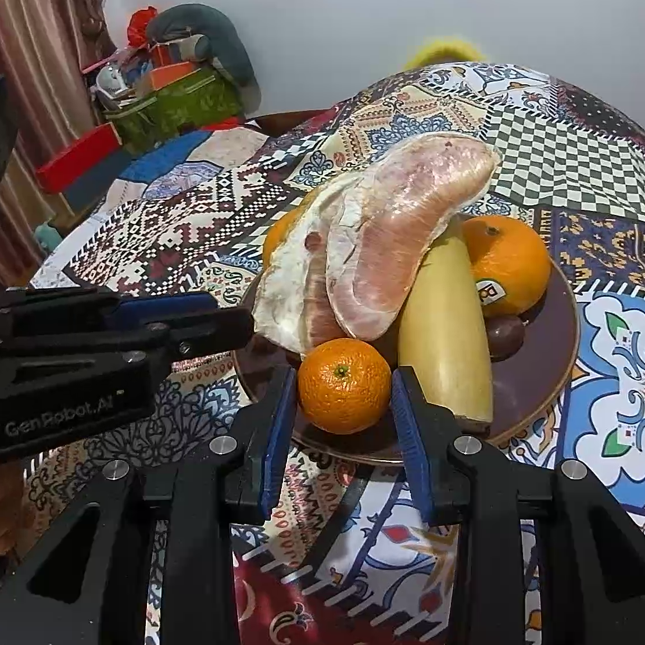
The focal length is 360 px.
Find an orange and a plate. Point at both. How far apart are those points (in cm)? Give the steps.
Orange: pixel (343, 379), depth ≈ 11.2 cm
Plate: pixel (530, 379), depth ≈ 14.4 cm
Offset in the image plane ≈ 8.7 cm
Depth offset = 14.4 - 11.2 = 3.2 cm
Straight-line distance = √(offset in the image plane² + depth offset²) = √(8.7² + 3.2²) = 9.3 cm
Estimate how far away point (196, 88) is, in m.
1.288
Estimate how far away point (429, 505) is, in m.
0.065
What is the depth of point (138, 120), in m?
1.285
